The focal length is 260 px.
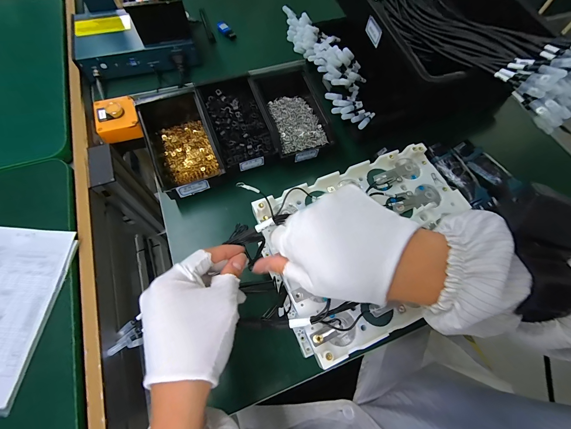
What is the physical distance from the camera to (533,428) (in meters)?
0.23

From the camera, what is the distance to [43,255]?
364 mm

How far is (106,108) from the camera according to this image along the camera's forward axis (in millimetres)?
476

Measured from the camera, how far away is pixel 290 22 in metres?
0.49

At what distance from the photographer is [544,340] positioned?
196mm

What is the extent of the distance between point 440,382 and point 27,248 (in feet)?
1.94

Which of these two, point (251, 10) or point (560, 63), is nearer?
point (560, 63)

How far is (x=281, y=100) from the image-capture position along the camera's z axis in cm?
52.4

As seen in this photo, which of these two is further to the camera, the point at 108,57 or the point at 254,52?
the point at 254,52

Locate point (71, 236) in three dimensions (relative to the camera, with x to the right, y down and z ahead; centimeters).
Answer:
(-30.2, 3.2, 37.3)

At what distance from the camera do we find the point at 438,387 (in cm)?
34.0

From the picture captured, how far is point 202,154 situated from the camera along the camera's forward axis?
48.5 cm

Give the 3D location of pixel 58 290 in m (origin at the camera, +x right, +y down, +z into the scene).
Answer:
(-0.297, 0.100, 0.347)

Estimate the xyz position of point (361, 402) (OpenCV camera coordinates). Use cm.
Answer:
(11.4, 28.4, 40.0)

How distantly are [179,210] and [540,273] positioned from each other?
0.45 meters

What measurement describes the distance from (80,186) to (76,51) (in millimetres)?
304

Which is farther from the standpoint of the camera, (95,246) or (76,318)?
(95,246)

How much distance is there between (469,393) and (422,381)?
0.07 metres

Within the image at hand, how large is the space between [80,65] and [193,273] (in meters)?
0.55

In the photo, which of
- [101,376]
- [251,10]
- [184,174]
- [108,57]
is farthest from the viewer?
[251,10]

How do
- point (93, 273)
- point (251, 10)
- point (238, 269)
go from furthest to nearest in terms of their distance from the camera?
point (251, 10) → point (93, 273) → point (238, 269)

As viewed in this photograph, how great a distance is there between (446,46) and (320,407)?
616mm

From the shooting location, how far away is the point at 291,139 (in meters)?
0.48
